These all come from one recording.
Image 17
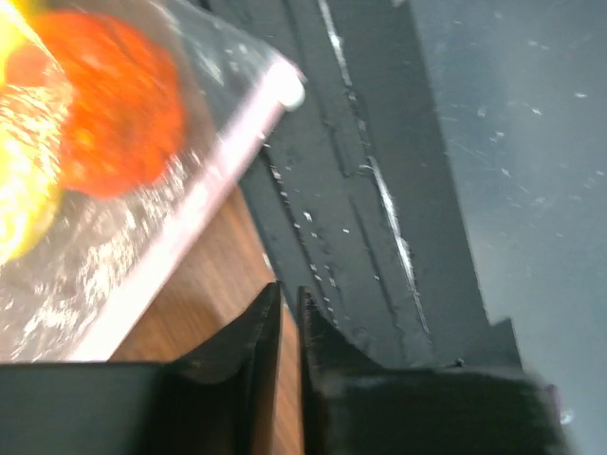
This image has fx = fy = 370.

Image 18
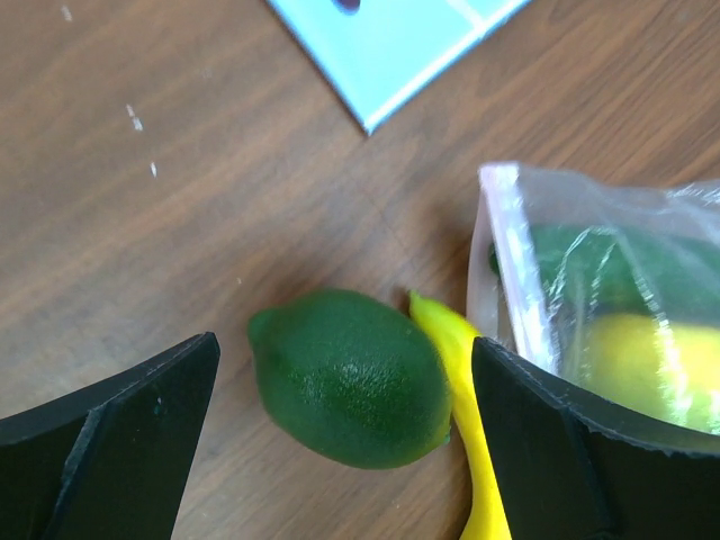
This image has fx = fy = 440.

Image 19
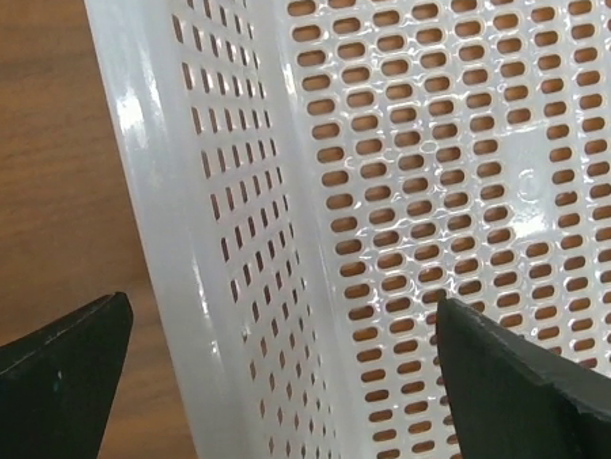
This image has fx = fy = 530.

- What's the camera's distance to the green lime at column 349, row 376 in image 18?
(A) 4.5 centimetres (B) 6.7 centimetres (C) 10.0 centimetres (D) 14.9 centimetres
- D
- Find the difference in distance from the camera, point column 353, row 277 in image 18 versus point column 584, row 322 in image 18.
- 2.9 centimetres.
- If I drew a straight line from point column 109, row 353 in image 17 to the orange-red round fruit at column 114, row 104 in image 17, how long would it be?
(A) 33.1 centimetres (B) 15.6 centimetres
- B
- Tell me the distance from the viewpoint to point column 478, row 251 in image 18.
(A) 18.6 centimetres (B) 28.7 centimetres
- A
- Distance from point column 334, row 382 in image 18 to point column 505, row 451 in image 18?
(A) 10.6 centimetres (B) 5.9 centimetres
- B
